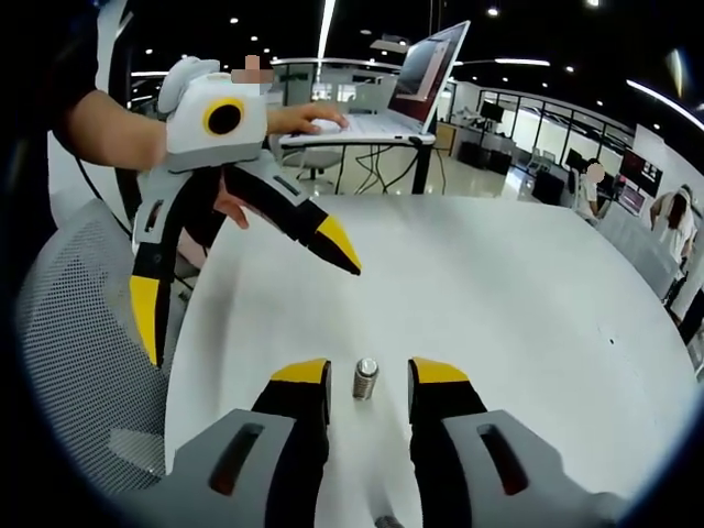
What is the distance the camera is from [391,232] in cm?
37.8

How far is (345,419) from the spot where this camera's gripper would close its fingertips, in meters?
0.07

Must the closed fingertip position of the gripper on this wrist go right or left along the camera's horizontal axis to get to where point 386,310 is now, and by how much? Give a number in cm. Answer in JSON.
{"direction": "right", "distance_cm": 2.2}

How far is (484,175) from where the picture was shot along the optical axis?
392.6cm

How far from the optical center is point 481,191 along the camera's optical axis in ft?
10.06

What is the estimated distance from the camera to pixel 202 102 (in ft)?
0.30

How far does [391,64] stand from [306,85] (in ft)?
6.72

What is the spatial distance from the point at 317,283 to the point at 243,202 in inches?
5.08

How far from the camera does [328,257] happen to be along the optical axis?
0.18m

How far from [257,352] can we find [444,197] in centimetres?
51.5

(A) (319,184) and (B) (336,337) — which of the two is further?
(A) (319,184)

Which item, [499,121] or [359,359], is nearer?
[359,359]

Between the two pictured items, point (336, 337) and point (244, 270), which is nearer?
point (336, 337)

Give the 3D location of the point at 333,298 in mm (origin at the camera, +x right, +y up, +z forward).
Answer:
(-32, -44, 256)

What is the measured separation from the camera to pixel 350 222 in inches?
15.48

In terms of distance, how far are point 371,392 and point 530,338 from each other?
20.7cm

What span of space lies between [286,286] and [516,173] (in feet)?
18.66

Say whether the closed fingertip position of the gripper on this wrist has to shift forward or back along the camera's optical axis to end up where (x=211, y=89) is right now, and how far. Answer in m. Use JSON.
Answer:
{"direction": "back", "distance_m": 0.034}

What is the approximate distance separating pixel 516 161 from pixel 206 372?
619.9 centimetres

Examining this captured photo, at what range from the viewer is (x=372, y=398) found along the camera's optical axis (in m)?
0.17

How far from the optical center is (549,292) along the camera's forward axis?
0.943ft

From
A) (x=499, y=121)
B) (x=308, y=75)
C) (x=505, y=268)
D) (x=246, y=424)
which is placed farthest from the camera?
(x=308, y=75)

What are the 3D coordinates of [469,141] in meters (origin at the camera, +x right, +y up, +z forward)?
(2.220, 2.451, 4.038)

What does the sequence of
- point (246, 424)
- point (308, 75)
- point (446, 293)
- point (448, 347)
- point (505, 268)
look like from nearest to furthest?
point (246, 424)
point (448, 347)
point (446, 293)
point (505, 268)
point (308, 75)

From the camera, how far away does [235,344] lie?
0.19 metres

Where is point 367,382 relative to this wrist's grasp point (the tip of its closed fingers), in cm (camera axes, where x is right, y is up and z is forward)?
(0.0, -2.2, 1.8)

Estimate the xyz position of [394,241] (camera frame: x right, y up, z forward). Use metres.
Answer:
(0.050, 0.028, 0.358)
